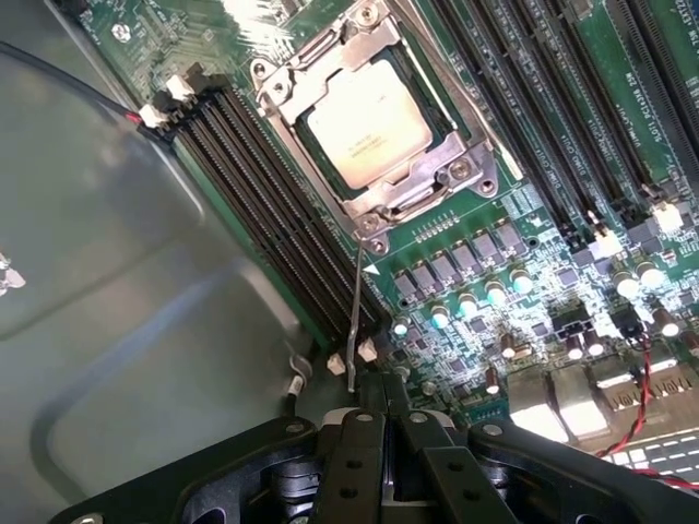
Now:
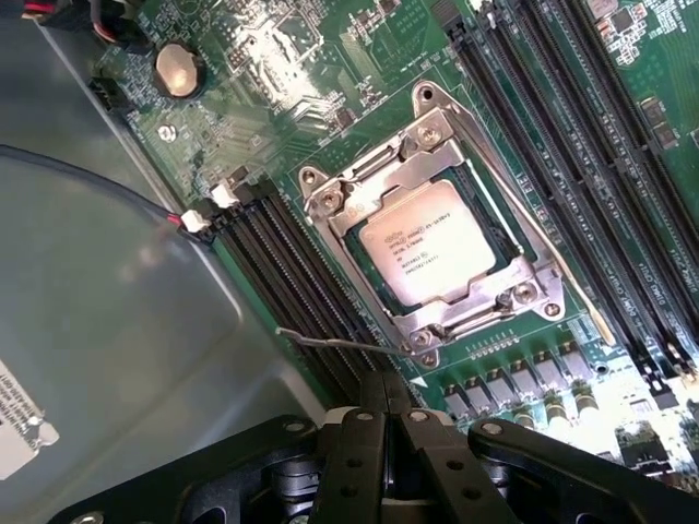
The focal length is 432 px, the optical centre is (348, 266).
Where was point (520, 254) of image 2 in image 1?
[454, 130]
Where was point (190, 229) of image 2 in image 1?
[148, 125]
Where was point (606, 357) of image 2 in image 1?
[536, 230]
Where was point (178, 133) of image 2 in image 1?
[132, 32]
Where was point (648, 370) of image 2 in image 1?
[570, 236]
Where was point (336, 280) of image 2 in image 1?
[291, 173]
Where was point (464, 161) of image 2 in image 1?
[400, 39]
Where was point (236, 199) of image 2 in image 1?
[190, 90]
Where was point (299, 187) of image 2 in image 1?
[251, 80]
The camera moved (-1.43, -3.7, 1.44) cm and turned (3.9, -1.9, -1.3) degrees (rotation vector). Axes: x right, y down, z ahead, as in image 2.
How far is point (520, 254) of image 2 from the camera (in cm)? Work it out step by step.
Match in image 1: (454, 130)
Lens distortion: small
With the camera's turn undone = (454, 130) rotated by (-3.9, 1.9, 1.3) degrees = (470, 163)
Disparity in y = 163 − 254 = -91 px
Pixels from centre = 163 − 266 = -103 px
Depth = (focal length × move down − pixels from centre × move ahead) / disparity = (432 × (-3.7) − (-103) × 1.44) / (-91) = (-1598.4 − (-148.32)) / (-91) = -1450.08 / (-91) = 15.9 cm
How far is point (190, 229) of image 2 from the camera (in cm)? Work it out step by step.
Match in image 1: (148, 125)
Lens distortion: small
With the camera's turn undone = (148, 125) rotated by (-3.9, 1.9, 1.3) degrees = (172, 154)
Disparity in y = 154 − 229 = -75 px
Pixels from centre = 154 − 266 = -112 px
Depth = (focal length × move down − pixels from centre × move ahead) / disparity = (432 × (-3.7) − (-112) × 1.44) / (-75) = (-1598.4 − (-161.28)) / (-75) = -1437.12 / (-75) = 19.2 cm
